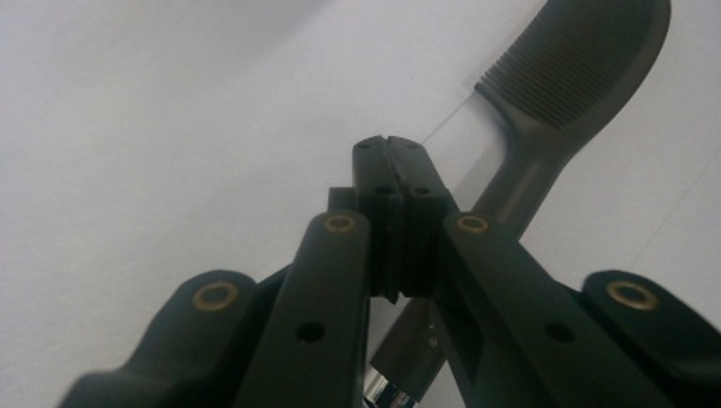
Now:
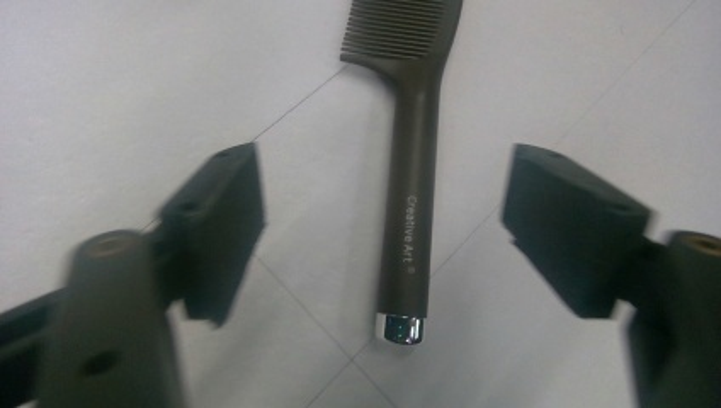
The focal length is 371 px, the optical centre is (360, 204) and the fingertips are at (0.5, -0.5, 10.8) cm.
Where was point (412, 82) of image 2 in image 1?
[533, 145]
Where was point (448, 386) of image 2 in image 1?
out of view
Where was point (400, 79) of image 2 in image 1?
[524, 137]
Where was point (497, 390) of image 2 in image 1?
out of view
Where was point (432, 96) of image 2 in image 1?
[551, 170]
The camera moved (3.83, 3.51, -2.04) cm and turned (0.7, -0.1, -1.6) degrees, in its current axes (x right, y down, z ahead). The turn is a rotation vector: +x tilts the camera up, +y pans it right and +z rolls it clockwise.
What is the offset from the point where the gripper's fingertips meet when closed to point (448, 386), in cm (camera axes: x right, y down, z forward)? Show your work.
Match in image 1: out of view, so can't triangulate
Depth by eye ≈ 14.8 cm
Right of the camera = (x - centre x) · depth / focal length = (448 - 360) · 14.8 / 371 = 3.5 cm
Down from the camera = (y - centre y) · depth / focal length = (386 - 204) · 14.8 / 371 = 7.3 cm
From the fingertips = (right, down, depth) - fingertips = (3.5, 7.3, 14.8) - (0.5, -0.5, 10.8) = (3.0, 7.8, 4.0) cm
Between the fingers? no
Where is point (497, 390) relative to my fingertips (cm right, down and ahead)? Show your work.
Match in image 1: out of view, so can't triangulate
Depth by eye ≈ 15.0 cm
Right of the camera = (x - centre x) · depth / focal length = (497 - 360) · 15.0 / 371 = 5.5 cm
Down from the camera = (y - centre y) · depth / focal length = (390 - 204) · 15.0 / 371 = 7.5 cm
From the fingertips = (right, down, depth) - fingertips = (5.5, 7.5, 15.0) - (0.5, -0.5, 10.8) = (5.0, 8.0, 4.2) cm
Between the fingers? no
